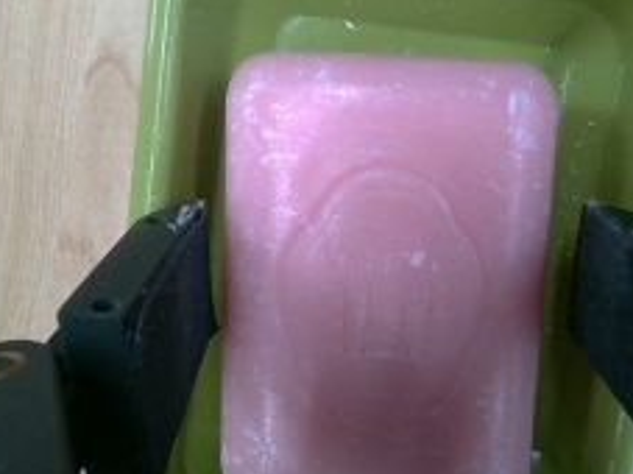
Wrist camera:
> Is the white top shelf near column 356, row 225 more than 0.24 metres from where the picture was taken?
Not in frame
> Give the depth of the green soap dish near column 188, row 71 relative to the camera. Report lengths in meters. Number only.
0.100
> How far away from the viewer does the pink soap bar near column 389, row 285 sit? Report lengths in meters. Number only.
0.078
